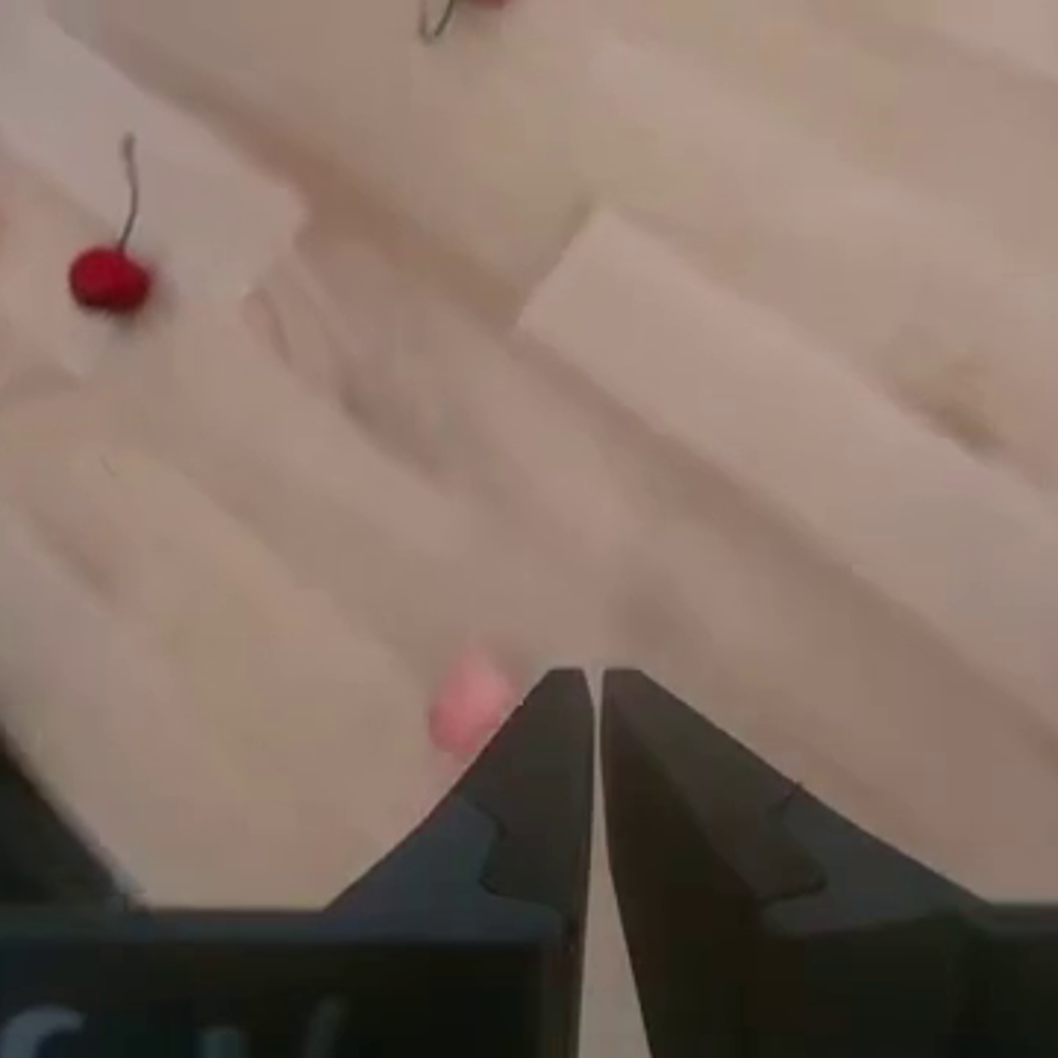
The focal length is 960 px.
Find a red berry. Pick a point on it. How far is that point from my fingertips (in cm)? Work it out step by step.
Where the fingertips would meet: at (607, 696), depth ~ 10.9 cm
Red berry: at (107, 277), depth ~ 30.1 cm
Ahead = object depth - fingertip depth = 30.1 - 10.9 = 19.2 cm
Right of the fingertips ~ -14.0 cm
Down from the fingertips ~ -10.0 cm
Total distance = sqrt(ahead**2 + right**2 + down**2) = sqrt(19.2**2 + (-14.0)**2 + (-10.0)**2) = 25.8 cm
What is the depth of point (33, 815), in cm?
29.4
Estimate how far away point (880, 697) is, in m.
0.236
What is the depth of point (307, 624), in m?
0.281
